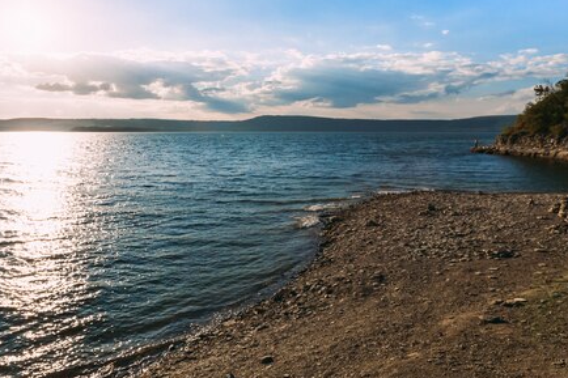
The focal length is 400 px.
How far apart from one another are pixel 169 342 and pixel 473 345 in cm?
849

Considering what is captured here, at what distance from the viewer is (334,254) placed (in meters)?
20.2

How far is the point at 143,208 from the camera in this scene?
32329 millimetres

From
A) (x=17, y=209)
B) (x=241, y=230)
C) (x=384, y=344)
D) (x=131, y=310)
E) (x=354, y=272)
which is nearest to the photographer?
(x=384, y=344)

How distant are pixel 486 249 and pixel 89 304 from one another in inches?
677

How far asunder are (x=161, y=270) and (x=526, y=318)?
46.2 ft

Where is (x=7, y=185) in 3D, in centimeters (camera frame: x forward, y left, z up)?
(4651, 3447, 45)

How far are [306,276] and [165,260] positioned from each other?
7299 millimetres

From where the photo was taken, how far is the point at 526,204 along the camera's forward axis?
2906 cm

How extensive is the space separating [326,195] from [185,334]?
26972 mm

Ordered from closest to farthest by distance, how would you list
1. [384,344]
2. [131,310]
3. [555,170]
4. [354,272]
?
[384,344], [131,310], [354,272], [555,170]

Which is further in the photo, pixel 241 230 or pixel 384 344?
pixel 241 230

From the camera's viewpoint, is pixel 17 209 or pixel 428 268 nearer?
pixel 428 268

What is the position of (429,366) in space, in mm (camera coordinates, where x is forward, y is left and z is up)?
(9274, -3129, -3842)

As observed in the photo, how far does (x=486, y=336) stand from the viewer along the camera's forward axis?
10566 mm

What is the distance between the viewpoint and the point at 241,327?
13.2 metres

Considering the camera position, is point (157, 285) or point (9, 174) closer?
point (157, 285)

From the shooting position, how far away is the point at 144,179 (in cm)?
5066

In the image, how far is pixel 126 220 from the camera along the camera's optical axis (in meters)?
28.1

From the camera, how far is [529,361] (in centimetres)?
929

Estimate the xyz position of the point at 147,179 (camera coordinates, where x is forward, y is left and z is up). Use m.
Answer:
(50.53, 18.03, 1.22)

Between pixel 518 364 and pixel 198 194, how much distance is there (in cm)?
3278

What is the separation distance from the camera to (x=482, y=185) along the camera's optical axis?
45.5 meters
